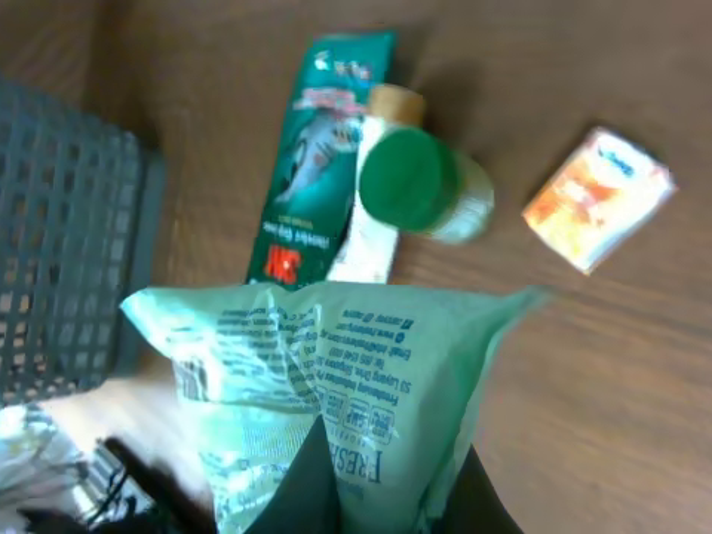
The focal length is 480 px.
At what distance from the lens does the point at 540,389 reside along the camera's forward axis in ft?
1.05

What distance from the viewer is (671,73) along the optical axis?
0.953 ft

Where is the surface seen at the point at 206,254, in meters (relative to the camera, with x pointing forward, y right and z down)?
(0.595, -0.180, -0.015)

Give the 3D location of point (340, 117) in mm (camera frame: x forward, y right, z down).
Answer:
(444, -14, -137)

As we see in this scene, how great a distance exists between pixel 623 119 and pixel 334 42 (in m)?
0.28

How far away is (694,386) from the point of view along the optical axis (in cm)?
26.5

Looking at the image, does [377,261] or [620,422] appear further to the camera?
[377,261]

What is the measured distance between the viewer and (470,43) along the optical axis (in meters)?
0.39

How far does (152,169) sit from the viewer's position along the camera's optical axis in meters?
0.67

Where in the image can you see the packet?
(333, 373)

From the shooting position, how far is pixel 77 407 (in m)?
0.78

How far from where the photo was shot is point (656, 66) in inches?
11.68

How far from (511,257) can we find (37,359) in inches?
21.57

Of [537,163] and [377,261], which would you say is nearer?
[537,163]

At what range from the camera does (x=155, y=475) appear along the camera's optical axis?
0.61 m

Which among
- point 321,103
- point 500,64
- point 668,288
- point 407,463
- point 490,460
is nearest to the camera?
point 407,463

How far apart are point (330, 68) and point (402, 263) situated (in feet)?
0.66

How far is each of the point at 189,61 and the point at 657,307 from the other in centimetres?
65.4
